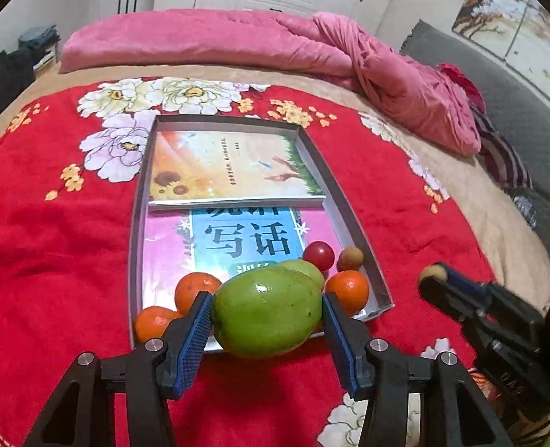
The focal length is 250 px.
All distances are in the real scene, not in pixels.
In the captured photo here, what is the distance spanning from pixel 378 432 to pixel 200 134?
13.96 inches

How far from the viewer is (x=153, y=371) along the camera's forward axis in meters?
0.060

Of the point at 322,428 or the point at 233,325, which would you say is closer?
the point at 233,325

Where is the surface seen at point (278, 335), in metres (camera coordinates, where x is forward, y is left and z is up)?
(0.092, -0.002, -0.045)

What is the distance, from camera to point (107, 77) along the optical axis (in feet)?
1.332

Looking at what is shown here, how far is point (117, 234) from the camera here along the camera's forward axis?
202mm

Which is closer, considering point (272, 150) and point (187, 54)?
point (272, 150)

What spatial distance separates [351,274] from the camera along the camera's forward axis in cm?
20.8

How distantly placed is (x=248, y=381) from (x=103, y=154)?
303 mm

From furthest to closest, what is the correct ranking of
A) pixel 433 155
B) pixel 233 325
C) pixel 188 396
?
pixel 433 155 > pixel 188 396 > pixel 233 325

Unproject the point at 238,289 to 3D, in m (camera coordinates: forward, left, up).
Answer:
(0.102, 0.016, -0.028)

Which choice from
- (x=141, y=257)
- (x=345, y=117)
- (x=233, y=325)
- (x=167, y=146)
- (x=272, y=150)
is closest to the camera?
(x=233, y=325)

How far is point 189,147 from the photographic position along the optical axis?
0.295m

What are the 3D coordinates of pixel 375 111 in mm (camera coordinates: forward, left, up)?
(630, -298, 332)

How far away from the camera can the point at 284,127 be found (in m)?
0.367

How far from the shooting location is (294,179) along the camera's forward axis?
30.5 cm

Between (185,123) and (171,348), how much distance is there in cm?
31.5

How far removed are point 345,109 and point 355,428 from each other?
22.61 inches

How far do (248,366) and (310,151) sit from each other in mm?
288

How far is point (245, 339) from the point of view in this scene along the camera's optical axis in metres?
0.092

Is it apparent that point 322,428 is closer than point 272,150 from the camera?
Yes

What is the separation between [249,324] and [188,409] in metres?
0.120

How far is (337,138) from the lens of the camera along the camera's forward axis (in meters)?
0.410
